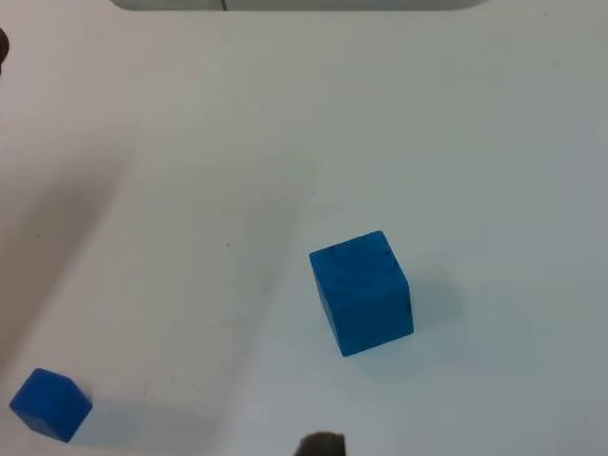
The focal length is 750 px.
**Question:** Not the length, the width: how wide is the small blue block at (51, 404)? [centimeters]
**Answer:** about 3.9 cm

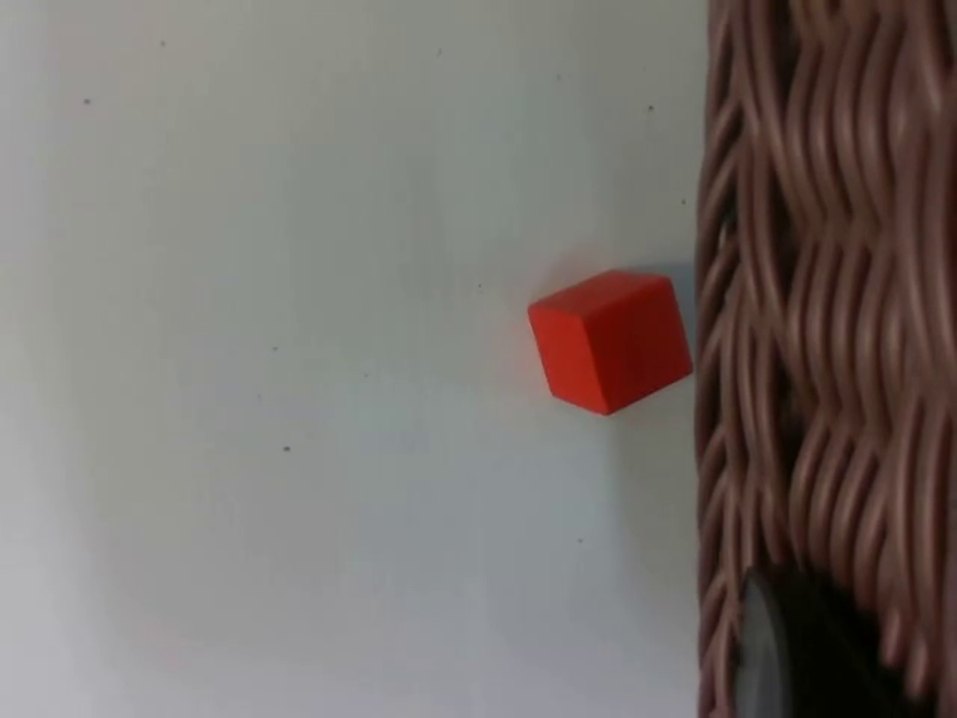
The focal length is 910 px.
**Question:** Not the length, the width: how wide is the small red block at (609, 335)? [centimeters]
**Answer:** about 3.9 cm

